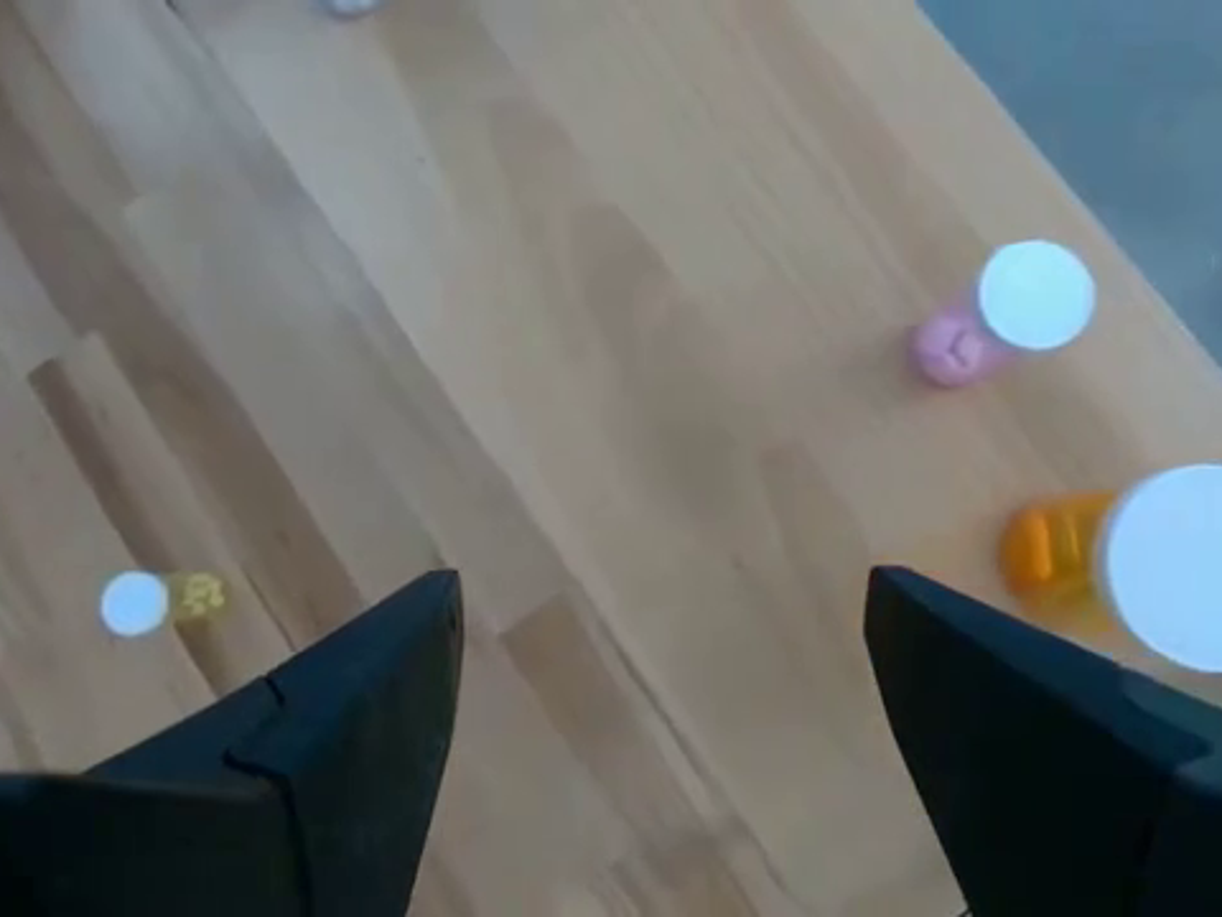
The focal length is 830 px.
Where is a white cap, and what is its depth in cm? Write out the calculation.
Position in the image: (138, 594)
Edge pixels: (100, 603), (169, 603)
Size in pixels = 169 - 100 = 69 px
Real size ≈ 2.9 cm
Distance = focal length × real size / size in pixels = 830 × 2.9 / 69 = 34.9 cm
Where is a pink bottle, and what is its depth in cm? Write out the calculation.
Position in the image: (1022, 314)
Edge pixels: (982, 269), (1018, 356)
Size in pixels = √((1018 - 982)² + (356 - 269)²) = 94 px
Real size ≈ 2.2 cm
Distance = focal length × real size / size in pixels = 830 × 2.2 / 94 = 19.4 cm
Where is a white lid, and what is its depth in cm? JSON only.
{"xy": [1207, 569], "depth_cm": 18.0}
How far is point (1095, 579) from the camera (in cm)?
18.5
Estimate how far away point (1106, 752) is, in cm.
6.4
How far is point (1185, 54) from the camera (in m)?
1.25
